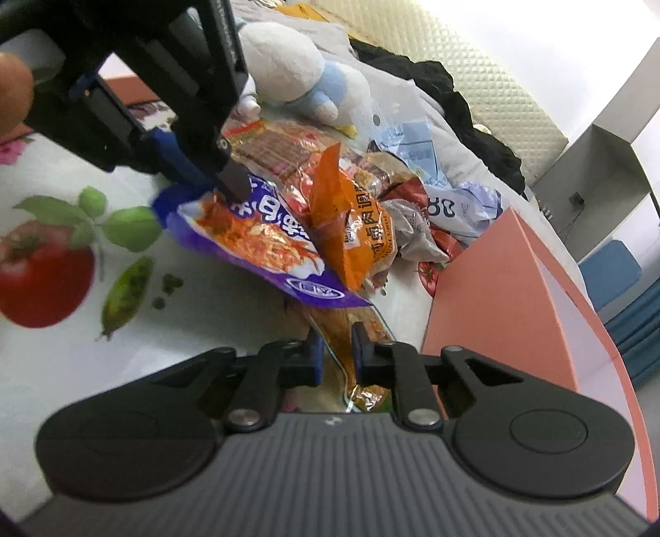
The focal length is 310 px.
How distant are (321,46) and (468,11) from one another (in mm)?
1550

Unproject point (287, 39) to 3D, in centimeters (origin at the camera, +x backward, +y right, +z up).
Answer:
(-31.8, -6.0, 27.6)

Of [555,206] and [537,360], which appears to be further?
[555,206]

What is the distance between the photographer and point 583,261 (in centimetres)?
143.6

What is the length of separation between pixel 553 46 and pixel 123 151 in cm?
226.3

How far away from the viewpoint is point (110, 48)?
7.0cm

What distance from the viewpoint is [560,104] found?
1417mm

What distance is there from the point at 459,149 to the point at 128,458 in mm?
685

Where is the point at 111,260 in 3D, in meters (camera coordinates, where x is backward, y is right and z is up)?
(-0.142, -0.128, -0.003)

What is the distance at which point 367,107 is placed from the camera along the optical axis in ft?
1.40

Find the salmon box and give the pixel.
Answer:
[495,305]

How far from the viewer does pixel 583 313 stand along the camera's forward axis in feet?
0.99

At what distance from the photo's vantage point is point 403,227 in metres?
0.29

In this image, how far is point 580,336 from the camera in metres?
0.31

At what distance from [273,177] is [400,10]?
6.019ft

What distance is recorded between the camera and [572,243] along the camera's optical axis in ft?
5.20

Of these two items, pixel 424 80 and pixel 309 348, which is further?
pixel 424 80

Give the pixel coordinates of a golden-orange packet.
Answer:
(338, 333)
